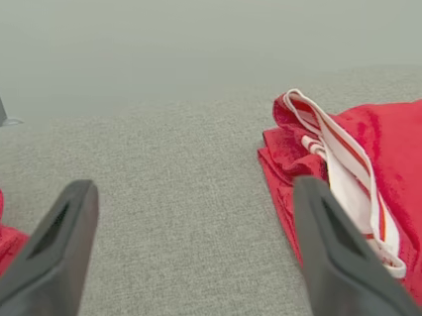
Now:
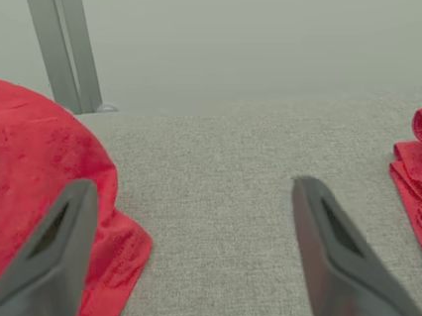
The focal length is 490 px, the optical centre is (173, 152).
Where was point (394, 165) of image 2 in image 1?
[261, 151]
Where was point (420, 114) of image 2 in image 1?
[277, 103]
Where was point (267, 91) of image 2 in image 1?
[170, 92]
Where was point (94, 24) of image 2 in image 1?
out of view
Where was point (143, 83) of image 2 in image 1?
[46, 94]
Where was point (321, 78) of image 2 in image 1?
[218, 76]
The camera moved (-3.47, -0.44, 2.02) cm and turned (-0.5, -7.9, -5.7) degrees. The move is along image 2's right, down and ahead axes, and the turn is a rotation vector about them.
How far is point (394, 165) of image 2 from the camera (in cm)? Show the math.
Match in image 1: (261, 151)
Lens distortion: small
Without the rotation = (261, 151) rotated by (0.5, 7.9, 5.7) degrees = (333, 159)
Shift in x = 333 - 394 = -61 px
Pixels from centre = 333 - 173 = 160 px
Depth = (focal length · move right - pixels from centre · move ahead) / shift = (490 · (-3.47) - 160 · 2.02) / (-61) = (-1700.3 - 323.2) / (-61) = -2023.5 / (-61) = 33.2 cm
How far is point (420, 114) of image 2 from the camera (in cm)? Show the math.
Match in image 1: (277, 103)
Lens distortion: small
Without the rotation = (277, 103) rotated by (0.5, 7.9, 5.7) degrees = (355, 111)
Shift in x = 355 - 420 = -65 px
Pixels from centre = 355 - 173 = 182 px
Depth = (focal length · move right - pixels from centre · move ahead) / shift = (490 · (-3.47) - 182 · 2.02) / (-65) = (-1700.3 - 367.64) / (-65) = -2067.94 / (-65) = 31.8 cm
